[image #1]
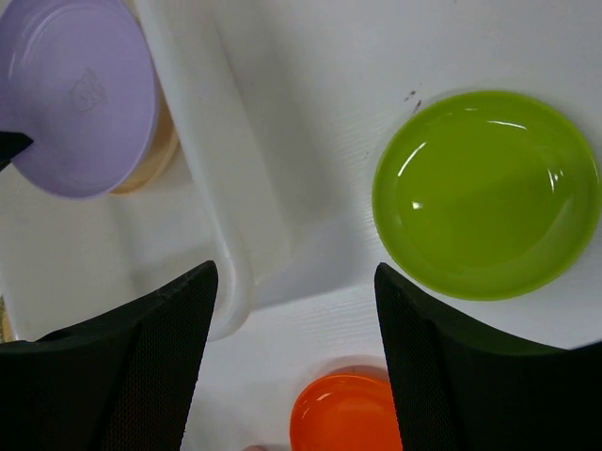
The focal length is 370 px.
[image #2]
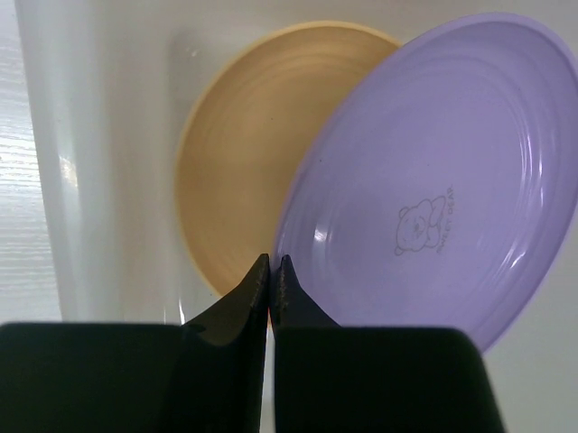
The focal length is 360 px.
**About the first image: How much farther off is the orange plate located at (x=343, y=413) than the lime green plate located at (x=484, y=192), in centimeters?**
From the camera, the orange plate located at (x=343, y=413) is more distant than the lime green plate located at (x=484, y=192) by 6.8 cm.

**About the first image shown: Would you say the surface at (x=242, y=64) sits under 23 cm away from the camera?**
no

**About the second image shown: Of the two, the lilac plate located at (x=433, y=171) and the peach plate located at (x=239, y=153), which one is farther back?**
Ranking the lilac plate located at (x=433, y=171) and the peach plate located at (x=239, y=153) by depth, the farther comes out as the peach plate.

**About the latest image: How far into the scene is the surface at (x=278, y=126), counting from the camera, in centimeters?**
The surface at (x=278, y=126) sits 22.7 cm from the camera.

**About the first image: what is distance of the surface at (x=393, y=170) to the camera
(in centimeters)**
Seen from the camera, the surface at (x=393, y=170) lies at a depth of 29.6 cm.

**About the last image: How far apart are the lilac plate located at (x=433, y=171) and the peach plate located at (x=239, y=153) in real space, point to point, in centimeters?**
The actual distance between the lilac plate located at (x=433, y=171) and the peach plate located at (x=239, y=153) is close to 11.6 cm.

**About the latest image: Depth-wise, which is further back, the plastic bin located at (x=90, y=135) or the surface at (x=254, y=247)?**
Checking the plastic bin located at (x=90, y=135) against the surface at (x=254, y=247), the farther from the camera turns out to be the surface at (x=254, y=247).

